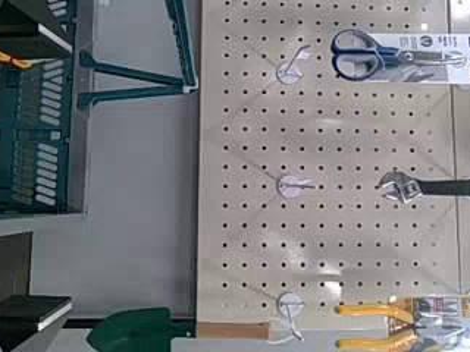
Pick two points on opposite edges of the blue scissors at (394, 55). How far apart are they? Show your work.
True size: about 17.4 cm
Edges: (334, 55), (464, 55)
Size in the image = 464 - 334 = 130 px
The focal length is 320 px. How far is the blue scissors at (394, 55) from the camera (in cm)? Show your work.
Distance from the camera = focal length * true size / size in the image = 320 * 17.4 / 130 = 42.8 cm
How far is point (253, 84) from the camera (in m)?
0.489
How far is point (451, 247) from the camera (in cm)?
48.3
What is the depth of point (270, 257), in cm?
47.0
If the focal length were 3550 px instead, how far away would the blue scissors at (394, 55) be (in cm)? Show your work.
Distance from the camera = focal length * true size / size in the image = 3550 * 17.4 / 130 = 475.2 cm
